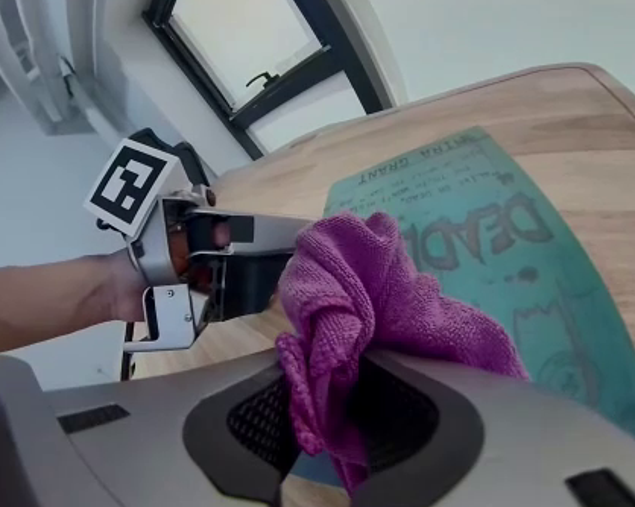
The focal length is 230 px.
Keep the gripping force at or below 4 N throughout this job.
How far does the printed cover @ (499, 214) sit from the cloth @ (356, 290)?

10.3 cm

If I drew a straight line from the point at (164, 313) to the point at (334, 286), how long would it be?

13.8 cm

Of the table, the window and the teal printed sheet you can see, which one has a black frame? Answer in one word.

Window

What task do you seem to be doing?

You seem to be handling a purple cloth at a wooden table, perhaps to fold it or wipe with it.

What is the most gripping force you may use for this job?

4 N

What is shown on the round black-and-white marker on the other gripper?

The marker is square rather than round, and it shows a blocky black-and-white pattern.

